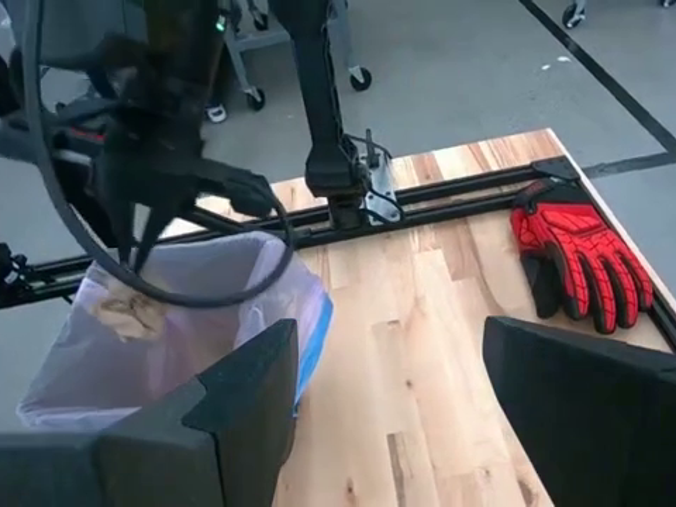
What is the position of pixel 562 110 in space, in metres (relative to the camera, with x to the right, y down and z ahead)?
(1.079, -0.686, 2.158)

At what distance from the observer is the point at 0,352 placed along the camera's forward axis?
1794 mm

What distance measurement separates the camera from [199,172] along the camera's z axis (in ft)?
0.990

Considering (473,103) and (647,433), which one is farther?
(473,103)

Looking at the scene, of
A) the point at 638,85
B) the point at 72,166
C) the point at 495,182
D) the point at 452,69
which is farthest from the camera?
the point at 452,69

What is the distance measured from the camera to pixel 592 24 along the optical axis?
2.647 meters

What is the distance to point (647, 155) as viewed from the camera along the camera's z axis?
1862 millimetres

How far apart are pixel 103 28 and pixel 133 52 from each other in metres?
0.029

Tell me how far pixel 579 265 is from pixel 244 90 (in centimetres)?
229.2

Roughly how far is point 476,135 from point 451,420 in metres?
1.843

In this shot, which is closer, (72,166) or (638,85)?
(72,166)

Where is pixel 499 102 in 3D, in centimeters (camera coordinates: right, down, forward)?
(81.7, -76.5, 228.6)

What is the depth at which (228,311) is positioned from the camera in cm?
50.7

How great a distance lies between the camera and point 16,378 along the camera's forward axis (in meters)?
1.701

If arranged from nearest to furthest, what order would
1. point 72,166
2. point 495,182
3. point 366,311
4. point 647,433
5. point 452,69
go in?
point 647,433
point 72,166
point 366,311
point 495,182
point 452,69

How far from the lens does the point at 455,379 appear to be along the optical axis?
0.573m

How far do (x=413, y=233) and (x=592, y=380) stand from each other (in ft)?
2.262

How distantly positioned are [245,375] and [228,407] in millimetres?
11

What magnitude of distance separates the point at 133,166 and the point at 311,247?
486 millimetres

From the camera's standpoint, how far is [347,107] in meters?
2.477

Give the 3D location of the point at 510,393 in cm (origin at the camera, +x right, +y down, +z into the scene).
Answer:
(3.6, 2.9, 9.3)

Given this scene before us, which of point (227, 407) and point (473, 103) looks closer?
point (227, 407)

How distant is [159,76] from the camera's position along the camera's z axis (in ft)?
0.940
